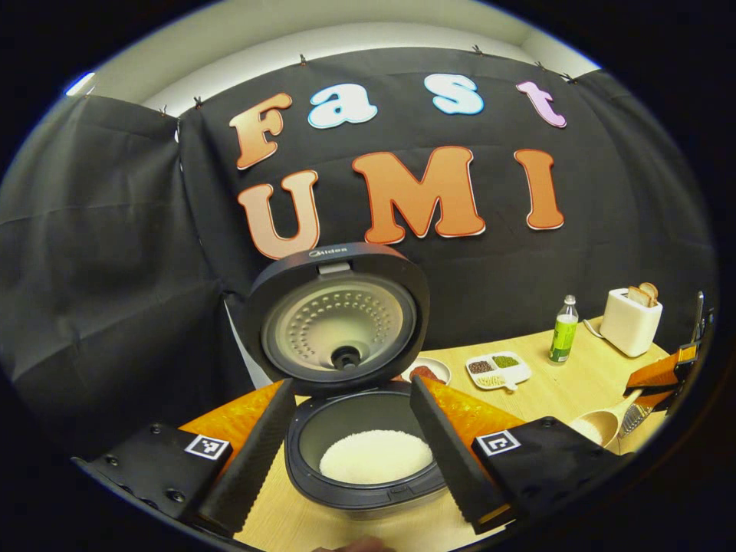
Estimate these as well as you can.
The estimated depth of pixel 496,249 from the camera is 25.3 inches.
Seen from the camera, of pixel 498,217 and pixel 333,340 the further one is pixel 498,217.
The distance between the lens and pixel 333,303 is 11.1 inches.
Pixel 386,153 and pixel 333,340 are 23.2 inches apart.
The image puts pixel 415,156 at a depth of 24.0 inches.
